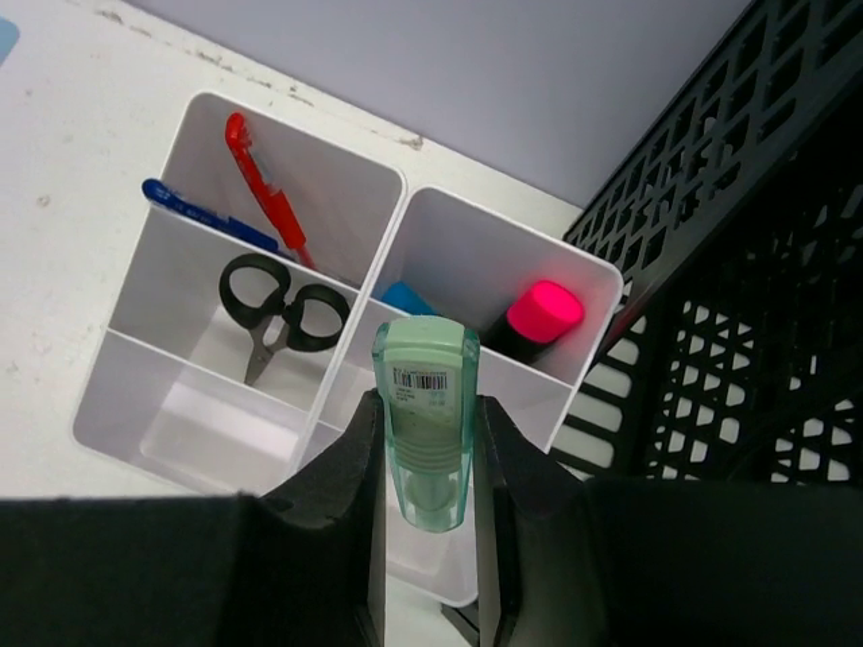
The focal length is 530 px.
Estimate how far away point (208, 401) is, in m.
0.298
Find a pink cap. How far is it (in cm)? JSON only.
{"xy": [546, 310], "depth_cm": 23.8}
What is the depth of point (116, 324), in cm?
22.1
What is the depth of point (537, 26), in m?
0.272
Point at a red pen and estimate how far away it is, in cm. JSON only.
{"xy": [267, 194], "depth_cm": 23.3}
